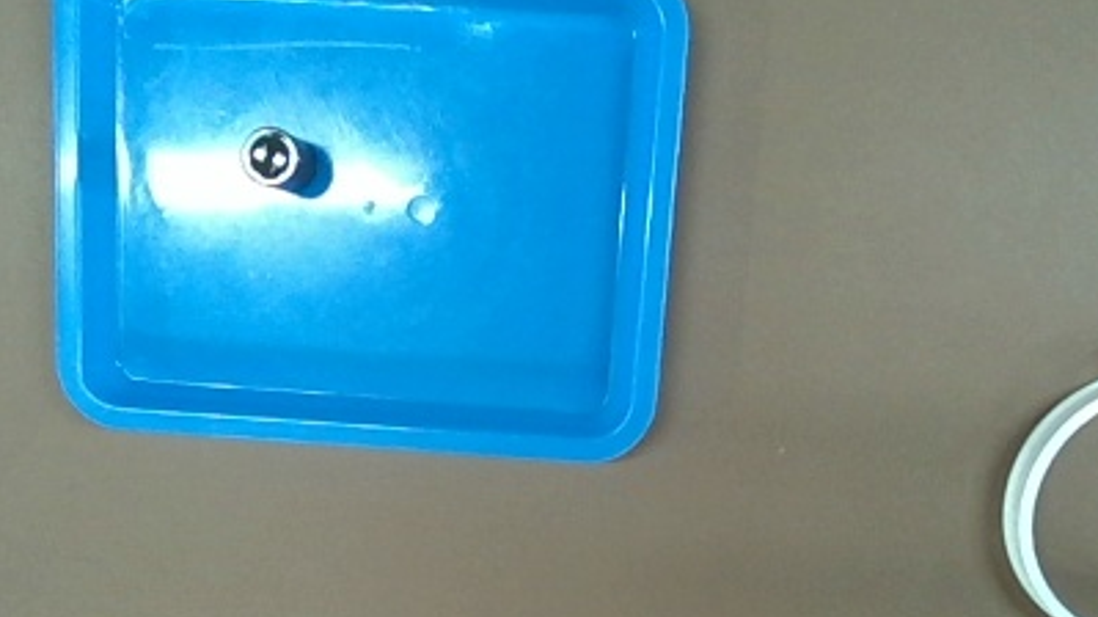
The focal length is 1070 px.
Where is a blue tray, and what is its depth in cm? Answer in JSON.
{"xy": [452, 290], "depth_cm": 60.2}
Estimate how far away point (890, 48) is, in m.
0.574
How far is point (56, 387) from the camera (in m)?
0.616
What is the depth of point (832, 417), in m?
0.611
